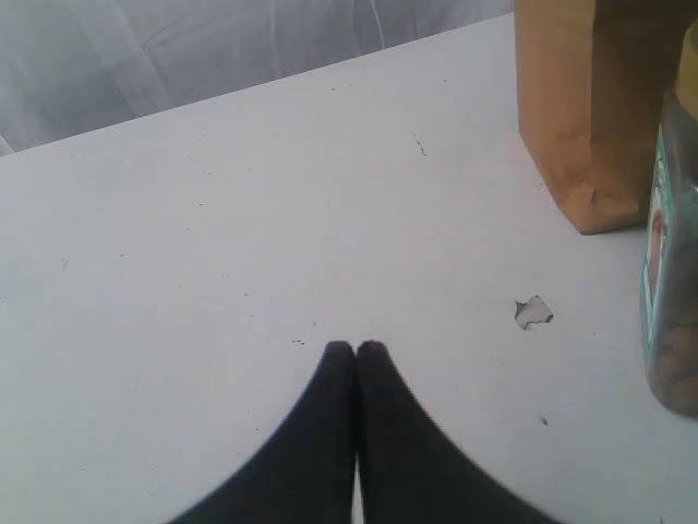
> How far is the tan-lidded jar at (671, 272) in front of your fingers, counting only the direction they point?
approximately 0.079 m
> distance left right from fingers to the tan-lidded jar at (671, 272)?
0.116 m to the right
